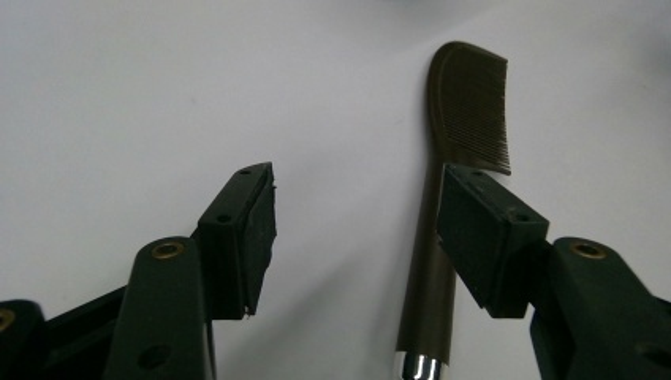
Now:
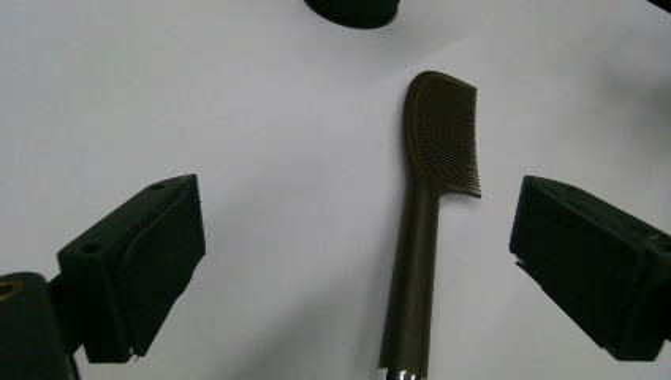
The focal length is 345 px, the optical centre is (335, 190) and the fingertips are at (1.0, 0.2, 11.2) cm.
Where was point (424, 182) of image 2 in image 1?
[449, 157]
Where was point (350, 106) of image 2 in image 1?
[370, 78]
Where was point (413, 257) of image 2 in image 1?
[436, 234]
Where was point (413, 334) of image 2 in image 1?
[434, 316]
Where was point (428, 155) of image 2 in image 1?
[454, 130]
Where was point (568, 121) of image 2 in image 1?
[608, 94]
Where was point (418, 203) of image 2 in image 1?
[439, 178]
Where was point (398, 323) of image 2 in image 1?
[417, 304]
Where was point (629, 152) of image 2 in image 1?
out of view
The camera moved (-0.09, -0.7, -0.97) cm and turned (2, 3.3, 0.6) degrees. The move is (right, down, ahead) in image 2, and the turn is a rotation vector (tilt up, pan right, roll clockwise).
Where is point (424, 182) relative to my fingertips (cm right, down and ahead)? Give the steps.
Same point in image 1: (449, 157)
Lens distortion: small, but the shift is too small to rely on once the turn is undone
Depth: about 18.6 cm
Right of the camera = (x - centre x) * depth / focal length = (424 - 335) * 18.6 / 345 = 4.8 cm
Down from the camera = (y - centre y) * depth / focal length = (182 - 190) * 18.6 / 345 = -0.4 cm
From the fingertips = (right, down, depth) - fingertips = (4.8, -0.4, 18.6) - (1.0, 0.2, 11.2) = (3.8, -0.6, 7.4) cm
If I closed now, would that point be between the fingertips? no
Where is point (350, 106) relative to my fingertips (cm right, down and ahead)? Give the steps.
Same point in image 1: (370, 78)
Lens distortion: small
Without the rotation = (370, 78) rotated by (-2, -3.3, -0.6) degrees = (349, 91)
Disparity in y = 91 - 106 = -15 px
Pixels from centre = 91 - 190 = -99 px
Depth = (focal length * move down - pixels from centre * move ahead) / disparity = (345 * (-0.7) - (-99) * (-0.97)) / (-15) = (-241.5 - 96.03) / (-15) = -337.53 / (-15) = 22.5 cm
Right of the camera = (x - centre x) * depth / focal length = (350 - 335) * 22.5 / 345 = 1.0 cm
Down from the camera = (y - centre y) * depth / focal length = (106 - 190) * 22.5 / 345 = -5.5 cm
From the fingertips = (right, down, depth) - fingertips = (1.0, -5.5, 22.5) - (1.0, 0.2, 11.2) = (0.0, -5.7, 11.3) cm
If I closed now, would that point be between the fingertips? no
